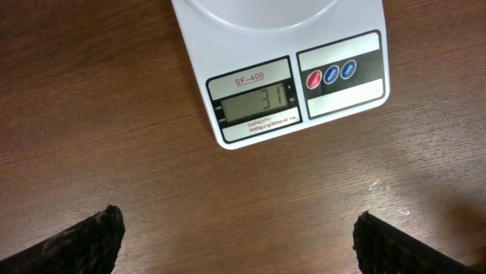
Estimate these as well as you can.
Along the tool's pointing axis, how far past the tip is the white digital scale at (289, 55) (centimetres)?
around 12.8 centimetres
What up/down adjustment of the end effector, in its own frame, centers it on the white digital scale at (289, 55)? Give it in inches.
1.8 inches up
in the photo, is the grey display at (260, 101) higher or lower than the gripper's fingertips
higher
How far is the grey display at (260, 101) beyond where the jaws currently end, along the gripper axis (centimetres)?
around 12.1 centimetres
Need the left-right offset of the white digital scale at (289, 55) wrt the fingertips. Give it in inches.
1.4 inches right
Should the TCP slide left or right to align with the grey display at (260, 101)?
right
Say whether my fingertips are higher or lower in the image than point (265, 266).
higher
